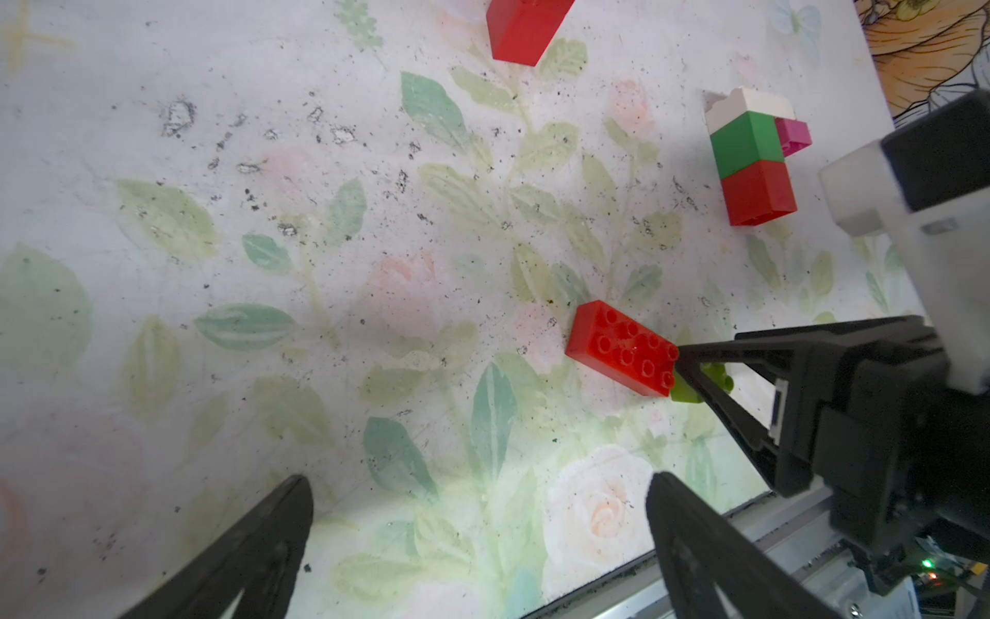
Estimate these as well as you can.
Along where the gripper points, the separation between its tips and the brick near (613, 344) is 10 cm.
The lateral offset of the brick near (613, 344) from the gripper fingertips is 7 cm right.
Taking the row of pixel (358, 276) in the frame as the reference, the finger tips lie below it.
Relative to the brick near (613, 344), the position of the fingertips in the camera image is lower.
